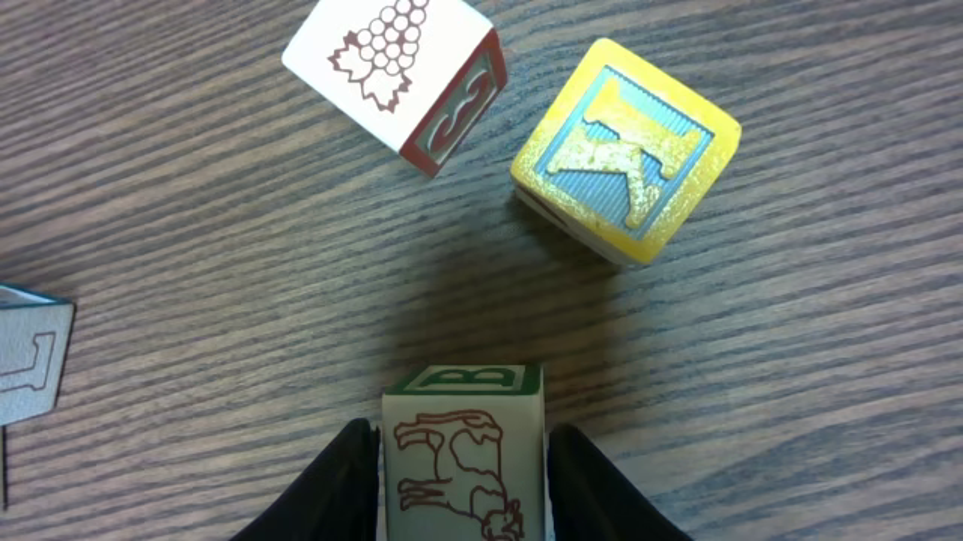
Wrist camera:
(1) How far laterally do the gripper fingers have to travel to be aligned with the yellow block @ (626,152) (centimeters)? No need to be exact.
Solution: From here, 3 cm to the right.
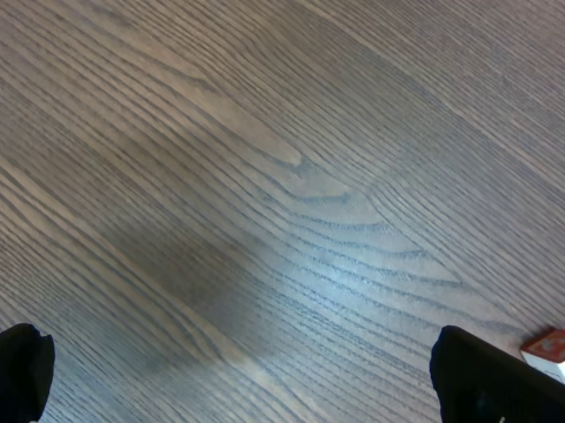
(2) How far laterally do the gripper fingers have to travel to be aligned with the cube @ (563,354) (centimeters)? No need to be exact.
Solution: From here, 20 cm to the right.
